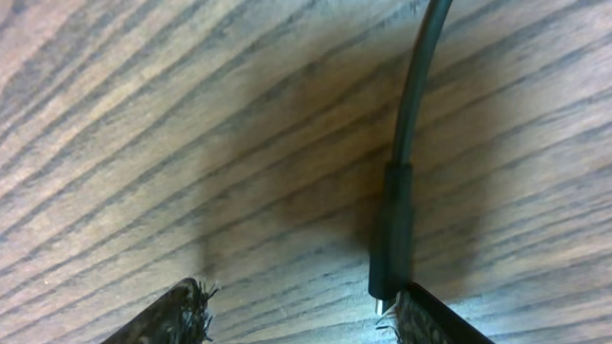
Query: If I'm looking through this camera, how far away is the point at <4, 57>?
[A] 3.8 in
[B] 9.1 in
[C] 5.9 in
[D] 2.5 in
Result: [A] 3.8 in
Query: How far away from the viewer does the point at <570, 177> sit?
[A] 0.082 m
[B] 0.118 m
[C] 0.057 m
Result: [A] 0.082 m
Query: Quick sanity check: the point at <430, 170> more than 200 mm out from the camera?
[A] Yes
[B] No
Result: [B] No
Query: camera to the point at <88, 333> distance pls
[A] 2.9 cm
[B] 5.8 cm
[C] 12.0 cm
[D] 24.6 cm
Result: [C] 12.0 cm
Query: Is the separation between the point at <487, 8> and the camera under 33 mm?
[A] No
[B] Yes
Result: [A] No
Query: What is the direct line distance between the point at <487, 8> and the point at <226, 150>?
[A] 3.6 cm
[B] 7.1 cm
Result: [B] 7.1 cm
